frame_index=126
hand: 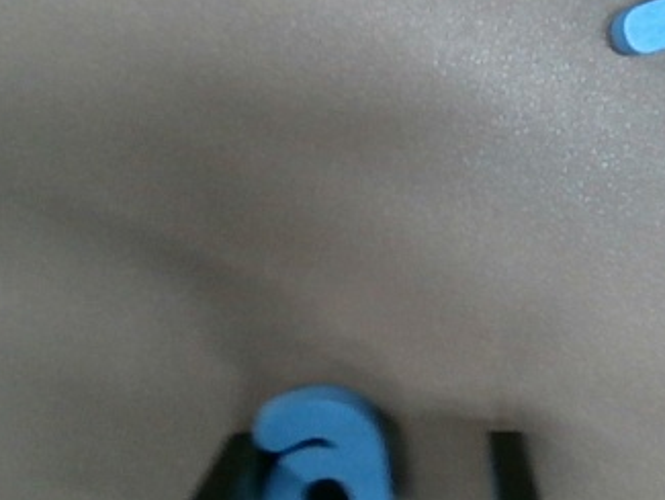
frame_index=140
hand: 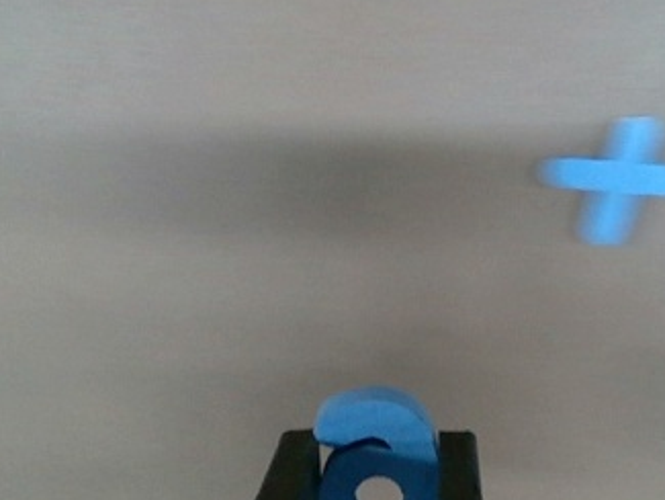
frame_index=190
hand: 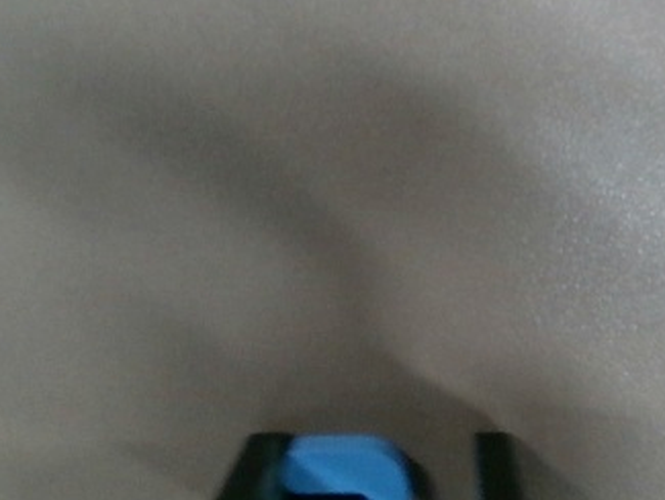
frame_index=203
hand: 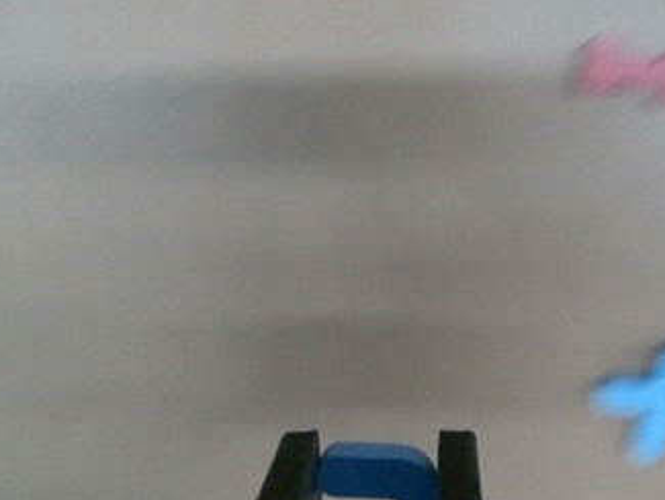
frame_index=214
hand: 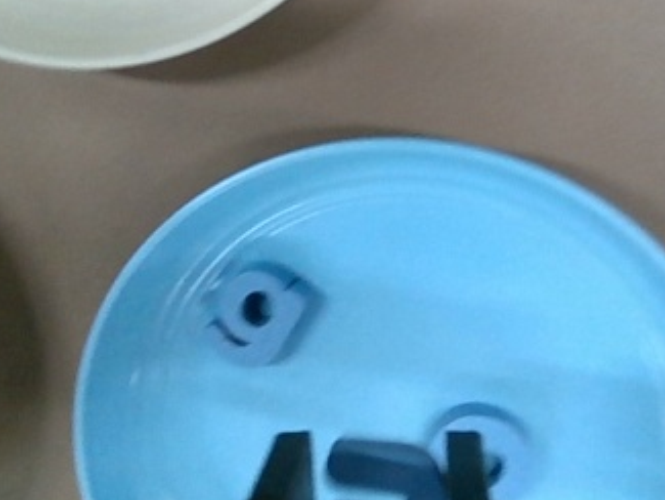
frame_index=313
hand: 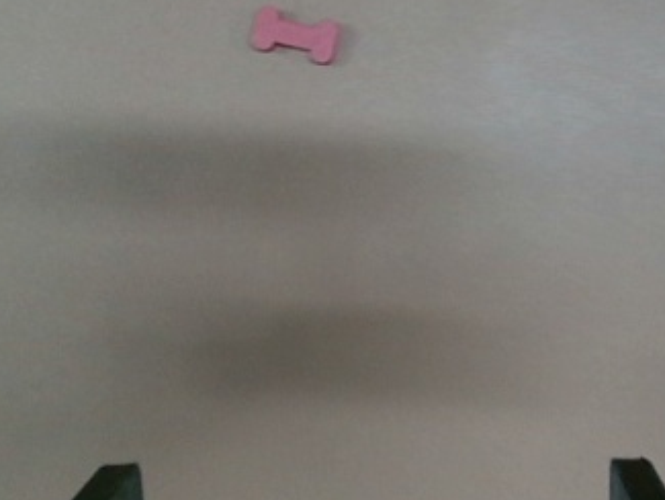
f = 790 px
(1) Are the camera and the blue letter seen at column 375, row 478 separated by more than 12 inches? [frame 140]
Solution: No
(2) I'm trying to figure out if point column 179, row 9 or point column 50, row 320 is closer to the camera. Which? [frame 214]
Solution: Point column 179, row 9
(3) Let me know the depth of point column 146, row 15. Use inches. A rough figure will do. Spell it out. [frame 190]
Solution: Six inches
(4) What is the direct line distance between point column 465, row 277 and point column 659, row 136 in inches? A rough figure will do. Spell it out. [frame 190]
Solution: Two inches
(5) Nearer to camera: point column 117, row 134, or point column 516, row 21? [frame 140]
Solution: Point column 516, row 21
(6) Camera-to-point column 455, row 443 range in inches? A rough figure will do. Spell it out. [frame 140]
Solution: Six inches
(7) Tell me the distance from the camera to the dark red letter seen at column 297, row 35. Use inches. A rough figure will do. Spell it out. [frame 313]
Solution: Eleven inches
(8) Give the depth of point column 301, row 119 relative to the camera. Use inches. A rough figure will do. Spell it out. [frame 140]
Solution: Ten inches
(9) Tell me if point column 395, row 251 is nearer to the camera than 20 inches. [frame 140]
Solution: Yes
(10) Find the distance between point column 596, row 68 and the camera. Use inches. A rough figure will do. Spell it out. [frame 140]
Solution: Eight inches
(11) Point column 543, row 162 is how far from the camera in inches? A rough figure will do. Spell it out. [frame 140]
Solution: Nine inches
